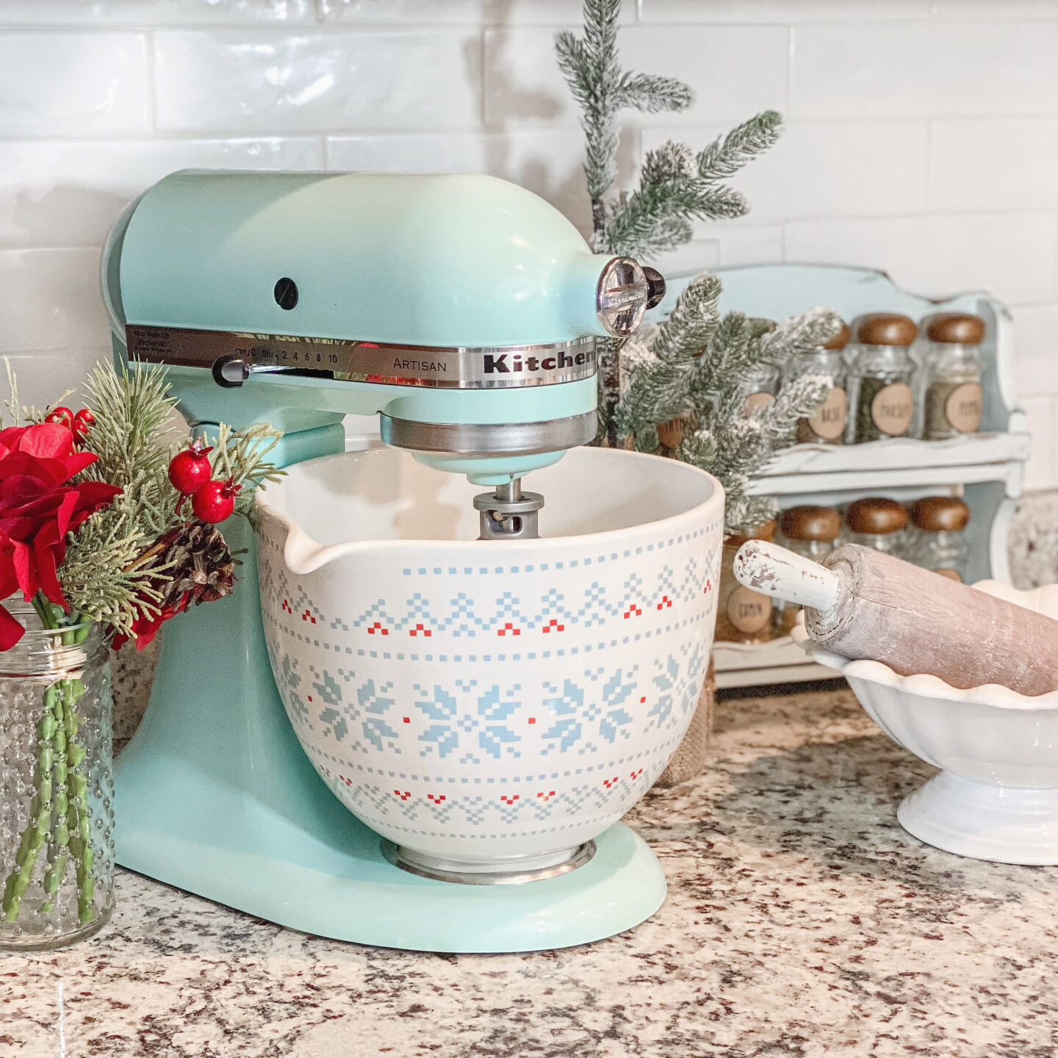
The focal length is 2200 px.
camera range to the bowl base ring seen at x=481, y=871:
1076 mm
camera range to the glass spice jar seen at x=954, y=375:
1431 mm
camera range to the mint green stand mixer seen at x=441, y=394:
1003 mm
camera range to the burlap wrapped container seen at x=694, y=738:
1251 mm
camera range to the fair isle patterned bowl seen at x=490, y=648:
985 mm
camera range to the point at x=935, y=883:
1123 mm
